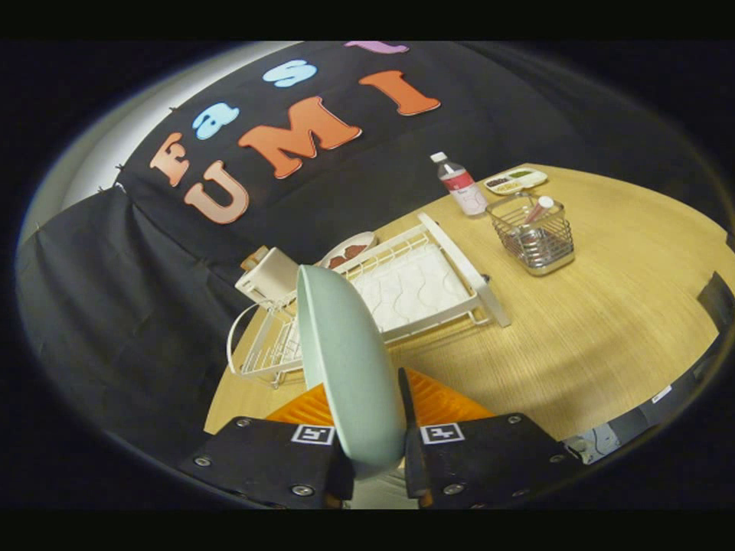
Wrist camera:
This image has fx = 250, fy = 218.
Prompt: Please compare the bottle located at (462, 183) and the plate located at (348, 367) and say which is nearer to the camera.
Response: the plate

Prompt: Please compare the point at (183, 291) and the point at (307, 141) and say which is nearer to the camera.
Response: the point at (307, 141)

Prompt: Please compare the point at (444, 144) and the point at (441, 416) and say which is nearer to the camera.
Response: the point at (441, 416)

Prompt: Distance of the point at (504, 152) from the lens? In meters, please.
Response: 0.633 metres

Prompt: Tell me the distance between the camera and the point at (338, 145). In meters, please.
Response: 0.672 metres

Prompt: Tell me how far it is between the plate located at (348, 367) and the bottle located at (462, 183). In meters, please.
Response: 0.481 metres

